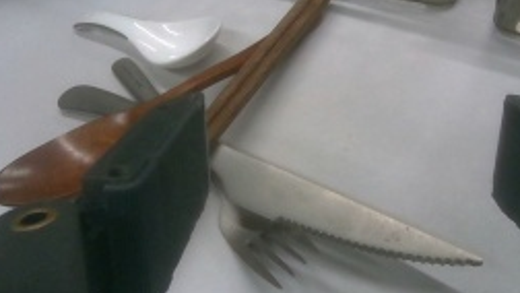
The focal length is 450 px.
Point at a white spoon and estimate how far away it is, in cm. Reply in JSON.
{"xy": [174, 44], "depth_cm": 25.8}
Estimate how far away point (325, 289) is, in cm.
16.1
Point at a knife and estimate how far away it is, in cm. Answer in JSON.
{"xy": [265, 188], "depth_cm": 17.7}
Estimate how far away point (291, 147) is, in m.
0.208
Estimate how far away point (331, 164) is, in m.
0.198
